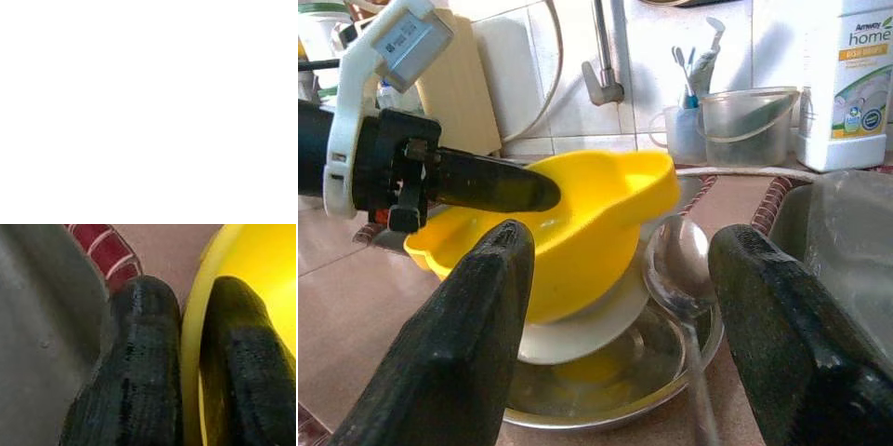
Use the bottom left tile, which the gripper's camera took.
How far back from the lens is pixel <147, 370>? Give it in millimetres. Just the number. 69
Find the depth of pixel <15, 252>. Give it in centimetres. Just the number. 36.9
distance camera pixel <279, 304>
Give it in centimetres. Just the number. 13.7
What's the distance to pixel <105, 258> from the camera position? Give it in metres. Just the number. 0.217
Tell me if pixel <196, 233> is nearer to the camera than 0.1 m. no
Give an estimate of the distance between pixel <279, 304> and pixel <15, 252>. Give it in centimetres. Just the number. 28.2
